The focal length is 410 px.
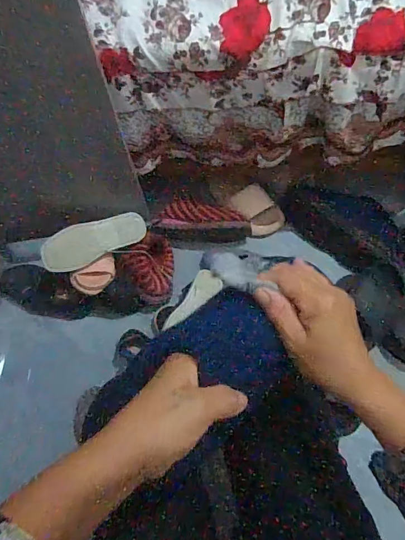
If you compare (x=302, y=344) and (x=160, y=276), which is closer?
(x=302, y=344)

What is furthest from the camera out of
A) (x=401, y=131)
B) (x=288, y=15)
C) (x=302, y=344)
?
(x=401, y=131)

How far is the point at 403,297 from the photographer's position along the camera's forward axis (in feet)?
2.877

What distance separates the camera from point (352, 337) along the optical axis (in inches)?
13.25

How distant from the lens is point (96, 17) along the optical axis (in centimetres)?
65.0

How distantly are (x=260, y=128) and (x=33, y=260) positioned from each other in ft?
1.732

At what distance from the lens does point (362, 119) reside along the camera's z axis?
72.5 centimetres

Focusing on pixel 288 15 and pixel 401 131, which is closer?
pixel 288 15

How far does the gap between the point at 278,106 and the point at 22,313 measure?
665mm

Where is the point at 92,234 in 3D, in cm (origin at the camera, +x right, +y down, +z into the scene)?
(-23.8, -7.8, 88.0)

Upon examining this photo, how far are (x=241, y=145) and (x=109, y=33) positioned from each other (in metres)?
0.313

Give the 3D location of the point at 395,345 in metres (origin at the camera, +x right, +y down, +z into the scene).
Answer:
(0.421, 0.163, 0.883)

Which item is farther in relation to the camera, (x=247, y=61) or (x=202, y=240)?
(x=202, y=240)

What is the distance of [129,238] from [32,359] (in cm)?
34.5

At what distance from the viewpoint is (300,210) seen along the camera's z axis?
37.18 inches

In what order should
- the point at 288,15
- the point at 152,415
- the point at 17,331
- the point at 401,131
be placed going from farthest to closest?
the point at 17,331 > the point at 401,131 > the point at 288,15 > the point at 152,415

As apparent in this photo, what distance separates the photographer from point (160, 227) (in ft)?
2.991

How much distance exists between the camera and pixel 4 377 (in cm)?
87.2

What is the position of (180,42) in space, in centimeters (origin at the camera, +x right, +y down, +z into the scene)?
(-3.5, -36.2, 64.7)

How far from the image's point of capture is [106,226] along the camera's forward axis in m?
0.887

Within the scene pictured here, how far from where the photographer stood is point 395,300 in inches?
35.01

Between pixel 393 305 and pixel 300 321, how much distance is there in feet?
2.148

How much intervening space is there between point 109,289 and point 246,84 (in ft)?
1.687
